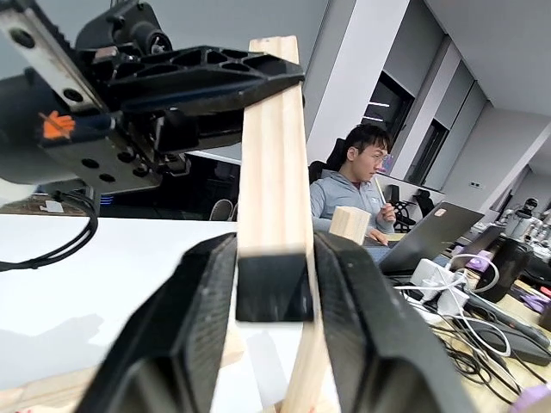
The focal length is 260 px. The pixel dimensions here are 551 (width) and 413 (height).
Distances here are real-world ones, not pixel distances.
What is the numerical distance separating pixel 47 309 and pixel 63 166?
28.4 centimetres

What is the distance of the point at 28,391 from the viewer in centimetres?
21.4

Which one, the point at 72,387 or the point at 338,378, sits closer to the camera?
the point at 338,378

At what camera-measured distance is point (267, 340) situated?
379 millimetres

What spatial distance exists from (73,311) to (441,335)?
62.5 centimetres

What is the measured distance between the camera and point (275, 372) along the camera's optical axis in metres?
0.332

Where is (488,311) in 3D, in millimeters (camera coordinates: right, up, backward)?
(568, -241, -694)

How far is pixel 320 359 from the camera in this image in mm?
245

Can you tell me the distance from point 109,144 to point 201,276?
7.5 cm

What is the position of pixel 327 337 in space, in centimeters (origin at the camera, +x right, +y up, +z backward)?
(1.5, -3.4, -7.7)

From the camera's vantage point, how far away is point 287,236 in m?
0.097

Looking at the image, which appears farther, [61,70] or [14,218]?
[14,218]

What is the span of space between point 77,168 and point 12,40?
0.051 m

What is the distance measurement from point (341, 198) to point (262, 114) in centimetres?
116.9

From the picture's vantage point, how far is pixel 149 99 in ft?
0.365

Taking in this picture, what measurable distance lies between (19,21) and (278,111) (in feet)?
0.297

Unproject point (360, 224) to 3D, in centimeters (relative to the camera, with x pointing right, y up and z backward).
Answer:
(6.7, -0.2, -20.7)

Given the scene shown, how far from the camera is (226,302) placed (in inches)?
3.33

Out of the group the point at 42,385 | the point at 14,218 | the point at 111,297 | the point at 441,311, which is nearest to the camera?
the point at 42,385

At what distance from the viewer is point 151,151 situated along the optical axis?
0.417ft

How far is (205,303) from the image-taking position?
2.51 inches

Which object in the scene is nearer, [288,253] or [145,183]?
[288,253]

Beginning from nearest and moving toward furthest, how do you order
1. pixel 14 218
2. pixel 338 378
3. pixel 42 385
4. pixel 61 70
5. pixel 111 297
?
pixel 338 378 < pixel 61 70 < pixel 42 385 < pixel 111 297 < pixel 14 218
